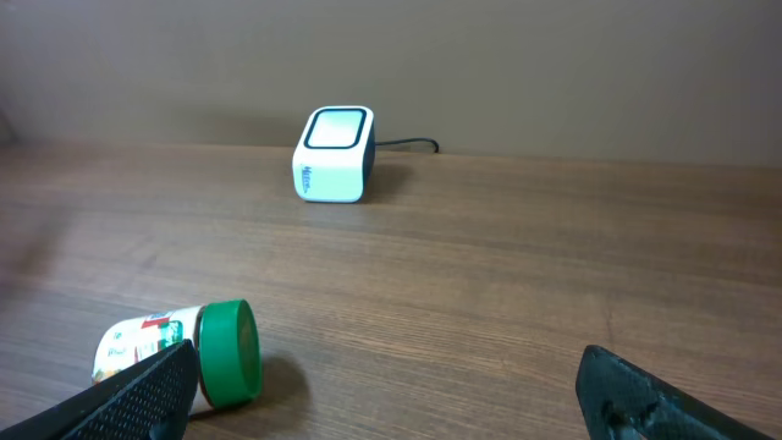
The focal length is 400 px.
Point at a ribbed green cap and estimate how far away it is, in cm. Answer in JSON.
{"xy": [229, 348], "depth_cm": 23.6}
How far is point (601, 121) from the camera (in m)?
0.52
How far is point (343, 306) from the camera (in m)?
0.34
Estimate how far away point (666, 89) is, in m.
0.48
